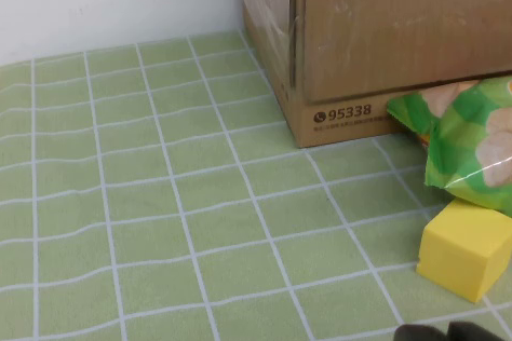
I'm wondering whether the yellow foam cube is less wide than 3.1cm. Reply YES or NO.
NO
Taking depth into account, what's the distance between the green bag located at 474,123 and the yellow foam cube located at 467,242?
6.5cm
